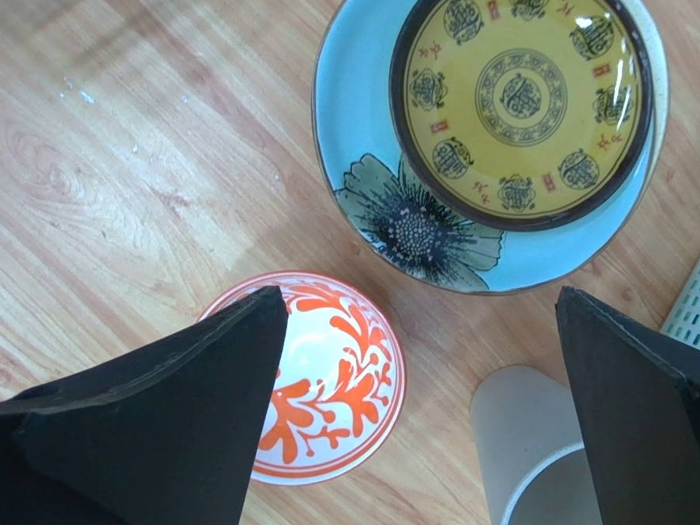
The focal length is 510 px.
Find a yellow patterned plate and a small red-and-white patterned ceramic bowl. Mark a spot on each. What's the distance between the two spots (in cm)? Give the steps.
Yellow patterned plate: pixel (520, 81), depth ≈ 28.8 cm
Small red-and-white patterned ceramic bowl: pixel (337, 399), depth ≈ 30.1 cm
Offset in the image plane ≈ 21.5 cm
Depth offset = 30.1 − 28.8 = 1.3 cm
Total distance = √(offset in the image plane² + depth offset²) = √(21.5² + 1.3²) = 21.5 cm
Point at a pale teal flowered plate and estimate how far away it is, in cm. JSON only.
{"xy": [458, 254], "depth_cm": 29.0}
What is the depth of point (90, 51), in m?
0.286
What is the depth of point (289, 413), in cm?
29.7
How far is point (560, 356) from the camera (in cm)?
33.5
